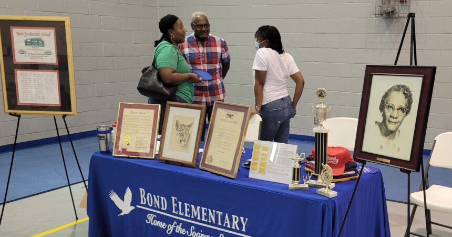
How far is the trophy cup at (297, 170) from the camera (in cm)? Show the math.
Edges: (297, 154), (297, 190)
True size: about 14.9 cm
Size in pixels = 190 - 154 = 36 px
Focal length: about 440 px
Distance = focal length * true size / size in pixels = 440 * 14.9 / 36 = 182.1 cm
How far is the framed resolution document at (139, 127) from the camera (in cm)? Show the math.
Edges: (139, 103), (133, 157)
True size: about 29.9 cm
Size in pixels = sqrt((139 - 133)^2 + (157 - 103)^2) = 54 px
Distance = focal length * true size / size in pixels = 440 * 29.9 / 54 = 243.6 cm
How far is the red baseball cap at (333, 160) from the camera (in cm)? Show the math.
Edges: (310, 157), (352, 157)
True size: about 18.5 cm
Size in pixels = 352 - 310 = 42 px
Distance = focal length * true size / size in pixels = 440 * 18.5 / 42 = 193.8 cm
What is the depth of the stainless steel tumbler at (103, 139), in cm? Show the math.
Edges: (103, 125), (103, 153)
True size: about 15.9 cm
Size in pixels = 153 - 125 = 28 px
Distance = focal length * true size / size in pixels = 440 * 15.9 / 28 = 249.9 cm
